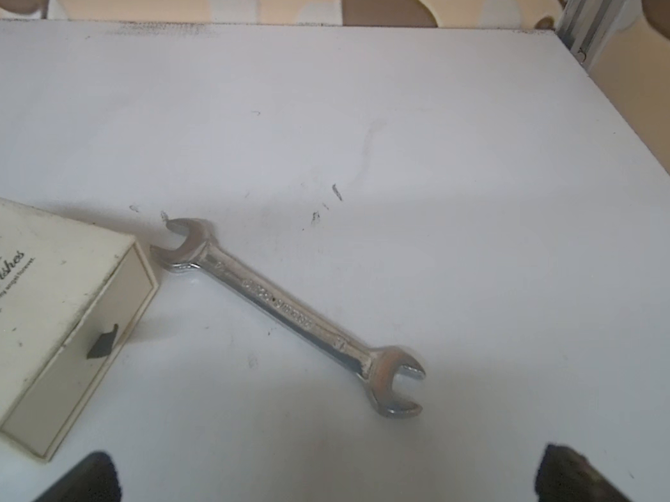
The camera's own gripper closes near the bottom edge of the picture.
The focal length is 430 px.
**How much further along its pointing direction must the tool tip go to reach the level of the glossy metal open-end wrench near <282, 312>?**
10.0 cm

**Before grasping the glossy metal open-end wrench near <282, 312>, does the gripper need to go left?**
Yes

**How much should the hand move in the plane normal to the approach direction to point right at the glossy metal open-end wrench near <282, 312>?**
Left by 1.7 cm, down by 3.0 cm

